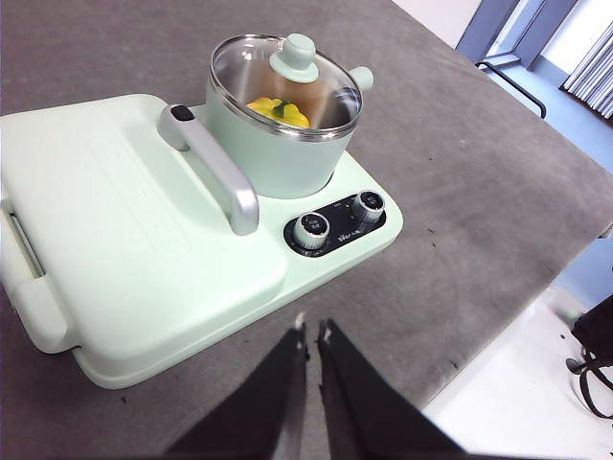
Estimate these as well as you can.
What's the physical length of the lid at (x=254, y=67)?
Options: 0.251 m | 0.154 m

0.154 m

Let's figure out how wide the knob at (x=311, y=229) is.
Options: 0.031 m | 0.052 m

0.031 m

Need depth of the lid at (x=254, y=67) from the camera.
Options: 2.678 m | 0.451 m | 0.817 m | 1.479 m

0.451 m

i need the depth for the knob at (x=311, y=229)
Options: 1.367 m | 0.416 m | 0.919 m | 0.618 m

0.416 m

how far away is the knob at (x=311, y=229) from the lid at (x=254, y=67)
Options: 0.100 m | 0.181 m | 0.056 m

0.181 m

